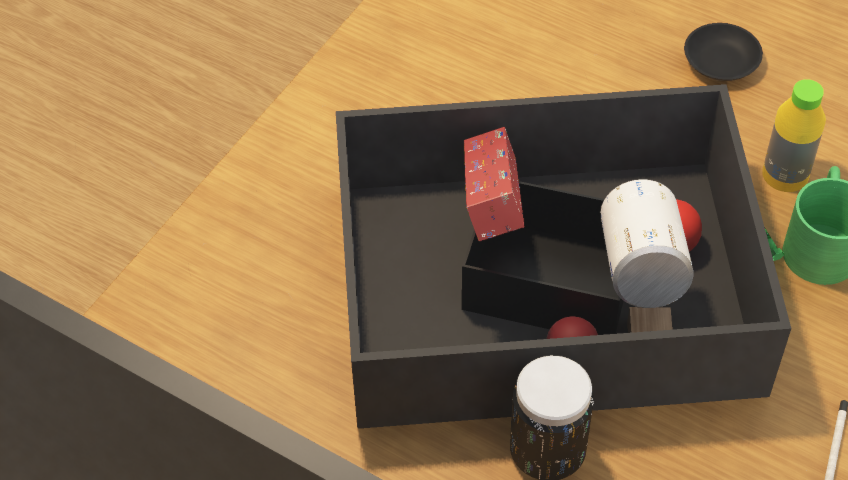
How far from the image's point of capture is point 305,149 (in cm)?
170.6

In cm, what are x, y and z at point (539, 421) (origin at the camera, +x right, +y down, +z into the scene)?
(10.2, 16.0, 137.8)

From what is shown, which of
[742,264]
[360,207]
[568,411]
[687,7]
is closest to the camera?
[568,411]

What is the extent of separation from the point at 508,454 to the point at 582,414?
0.402 ft

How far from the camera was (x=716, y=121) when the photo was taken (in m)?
1.613

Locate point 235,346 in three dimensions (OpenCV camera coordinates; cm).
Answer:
(-18.8, 10.6, 155.4)

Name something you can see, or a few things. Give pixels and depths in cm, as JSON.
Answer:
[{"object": "jar", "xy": [551, 418], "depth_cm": 136.9}, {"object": "mug", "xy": [826, 217], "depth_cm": 162.0}]

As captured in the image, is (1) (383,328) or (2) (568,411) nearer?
(2) (568,411)

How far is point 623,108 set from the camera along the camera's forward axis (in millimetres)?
1599

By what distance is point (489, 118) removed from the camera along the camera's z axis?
5.230 feet

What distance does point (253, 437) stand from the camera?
42.64 inches

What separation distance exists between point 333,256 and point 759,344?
1.476ft

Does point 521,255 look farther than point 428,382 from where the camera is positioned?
Yes

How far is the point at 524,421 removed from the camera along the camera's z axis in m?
1.389

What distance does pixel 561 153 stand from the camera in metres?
1.648

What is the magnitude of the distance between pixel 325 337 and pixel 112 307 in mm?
221

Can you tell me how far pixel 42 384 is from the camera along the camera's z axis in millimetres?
1242

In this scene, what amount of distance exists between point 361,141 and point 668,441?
435 millimetres
